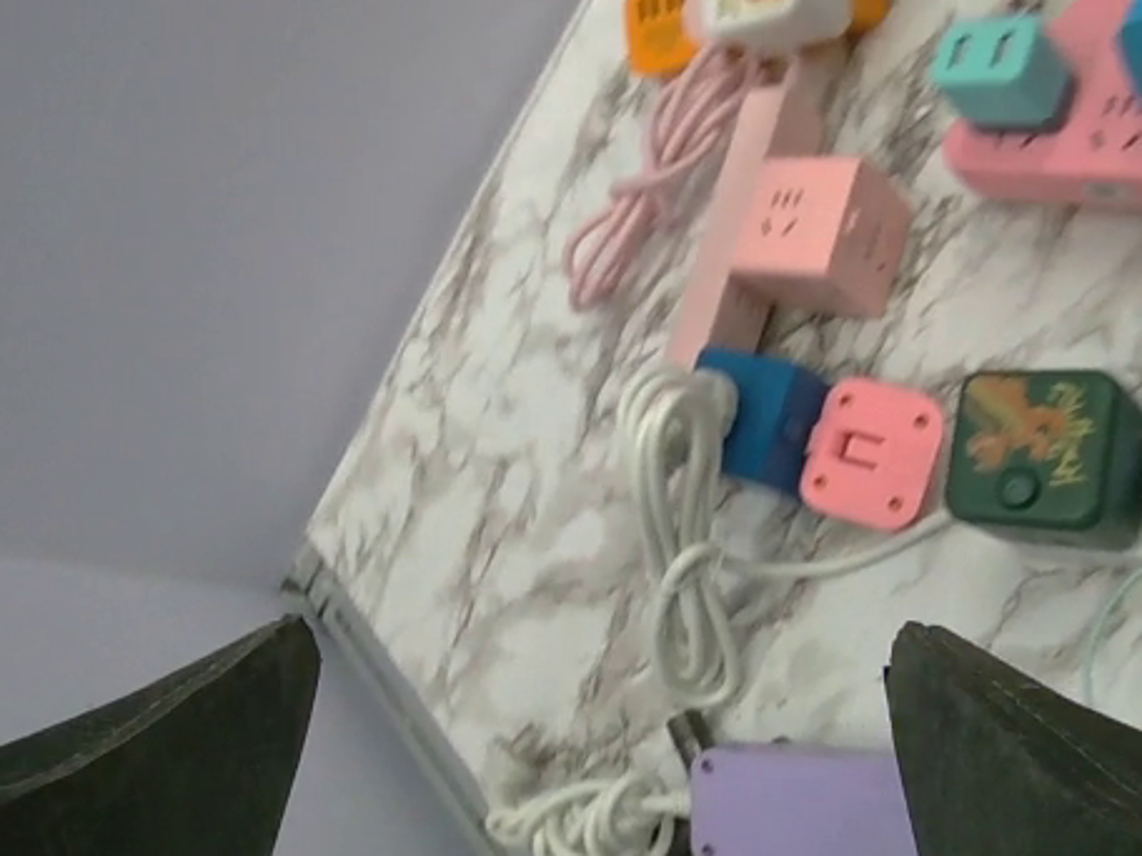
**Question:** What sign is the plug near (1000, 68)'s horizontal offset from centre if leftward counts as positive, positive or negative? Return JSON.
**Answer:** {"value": "negative"}

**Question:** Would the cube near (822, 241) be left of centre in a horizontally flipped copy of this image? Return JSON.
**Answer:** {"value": "yes"}

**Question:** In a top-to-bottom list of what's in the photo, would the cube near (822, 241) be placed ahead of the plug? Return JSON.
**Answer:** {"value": "no"}

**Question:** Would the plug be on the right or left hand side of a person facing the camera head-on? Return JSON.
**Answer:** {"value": "left"}

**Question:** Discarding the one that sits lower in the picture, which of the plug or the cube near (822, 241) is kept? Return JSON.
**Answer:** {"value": "the plug"}

